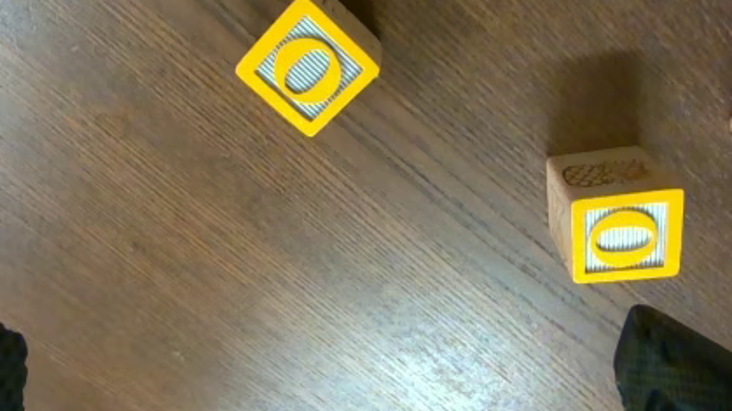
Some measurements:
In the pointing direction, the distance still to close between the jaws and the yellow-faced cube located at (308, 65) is 83 mm.
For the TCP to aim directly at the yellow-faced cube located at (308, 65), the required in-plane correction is 2 mm to the right and 24 mm up.
